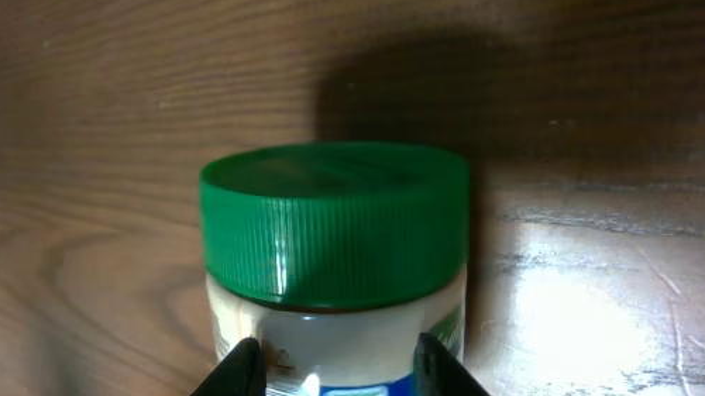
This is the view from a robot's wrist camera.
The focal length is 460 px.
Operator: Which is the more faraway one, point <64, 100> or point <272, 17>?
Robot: Point <64, 100>.
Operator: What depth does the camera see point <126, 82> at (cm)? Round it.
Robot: 20 cm.
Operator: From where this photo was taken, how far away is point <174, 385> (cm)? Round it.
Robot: 24 cm.
